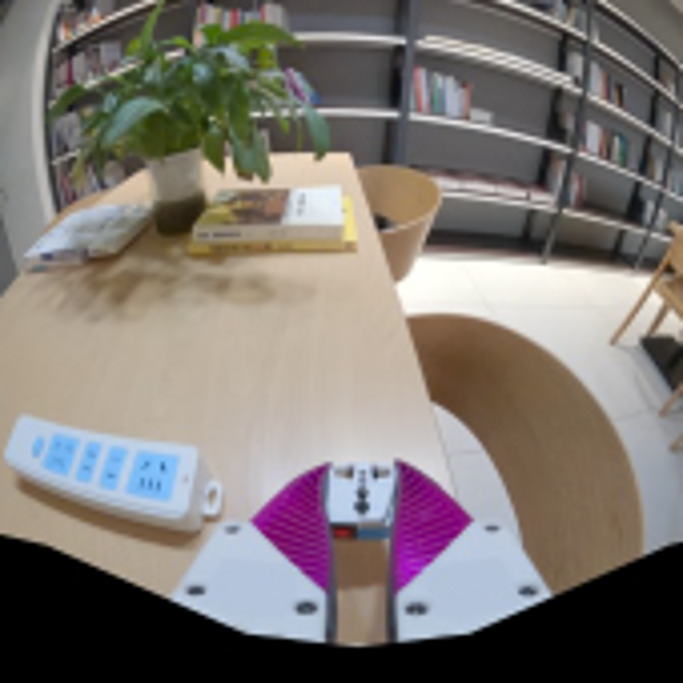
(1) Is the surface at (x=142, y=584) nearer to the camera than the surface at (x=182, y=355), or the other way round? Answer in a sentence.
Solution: The nearer to the camera, of the surface at (x=182, y=355) and the surface at (x=142, y=584), is the surface at (x=142, y=584).
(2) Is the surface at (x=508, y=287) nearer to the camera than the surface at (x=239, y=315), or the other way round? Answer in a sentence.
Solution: The nearer to the camera, of the surface at (x=239, y=315) and the surface at (x=508, y=287), is the surface at (x=239, y=315).
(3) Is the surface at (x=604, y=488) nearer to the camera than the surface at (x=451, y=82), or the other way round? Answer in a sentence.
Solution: The nearer to the camera, of the surface at (x=451, y=82) and the surface at (x=604, y=488), is the surface at (x=604, y=488).
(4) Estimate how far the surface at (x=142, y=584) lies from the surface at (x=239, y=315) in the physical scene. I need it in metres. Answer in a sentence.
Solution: A string stretched from the surface at (x=239, y=315) to the surface at (x=142, y=584) would measure 0.272 m.
